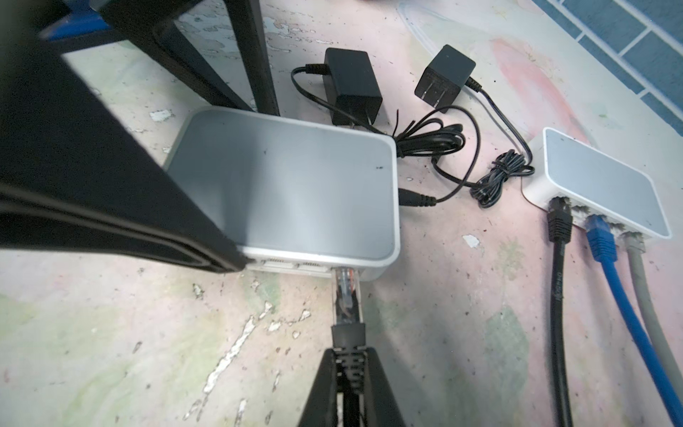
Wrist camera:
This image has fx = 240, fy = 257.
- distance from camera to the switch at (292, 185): 10.7cm
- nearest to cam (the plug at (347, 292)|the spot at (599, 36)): the plug at (347, 292)
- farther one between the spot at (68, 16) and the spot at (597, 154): the spot at (597, 154)
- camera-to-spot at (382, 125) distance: 19.9cm
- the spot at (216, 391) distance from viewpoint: 10.7cm
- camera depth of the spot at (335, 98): 17.1cm
